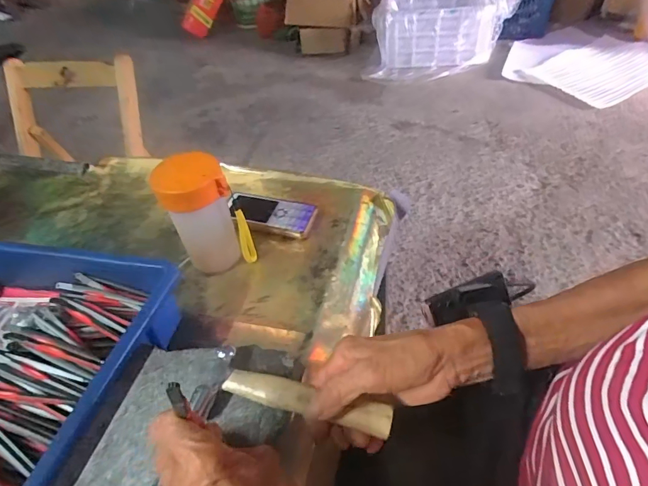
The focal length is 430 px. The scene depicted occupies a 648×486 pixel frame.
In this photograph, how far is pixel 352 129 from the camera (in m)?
1.779

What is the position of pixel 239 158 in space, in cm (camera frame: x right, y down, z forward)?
(-31.8, -31.8, 162.4)

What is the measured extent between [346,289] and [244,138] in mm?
1463

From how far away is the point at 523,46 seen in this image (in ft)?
6.883

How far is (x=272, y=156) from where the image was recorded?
1651 mm

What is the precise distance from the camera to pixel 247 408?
0.334 metres

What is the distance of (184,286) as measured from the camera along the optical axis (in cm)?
50.8

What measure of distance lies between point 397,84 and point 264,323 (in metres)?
1.826

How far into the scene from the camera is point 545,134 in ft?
5.264

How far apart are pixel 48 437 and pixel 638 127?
1.918 metres

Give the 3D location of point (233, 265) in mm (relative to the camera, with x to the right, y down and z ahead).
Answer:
(-109, 27, 521)

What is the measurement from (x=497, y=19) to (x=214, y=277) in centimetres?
210.5

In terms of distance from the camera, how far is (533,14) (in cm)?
211.6

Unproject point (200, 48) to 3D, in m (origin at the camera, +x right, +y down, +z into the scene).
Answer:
(-0.717, -1.129, 2.508)

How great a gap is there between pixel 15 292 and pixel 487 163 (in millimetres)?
1424

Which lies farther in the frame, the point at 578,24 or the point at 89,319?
the point at 578,24

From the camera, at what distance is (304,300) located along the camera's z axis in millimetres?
478

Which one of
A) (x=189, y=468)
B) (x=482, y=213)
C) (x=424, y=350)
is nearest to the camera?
(x=189, y=468)

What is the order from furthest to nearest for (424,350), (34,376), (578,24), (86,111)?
(578,24) > (86,111) > (34,376) > (424,350)

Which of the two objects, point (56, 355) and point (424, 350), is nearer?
point (424, 350)

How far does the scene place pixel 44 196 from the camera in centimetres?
65.2

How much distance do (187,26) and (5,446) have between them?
8.696 ft

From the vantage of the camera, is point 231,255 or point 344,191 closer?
point 231,255
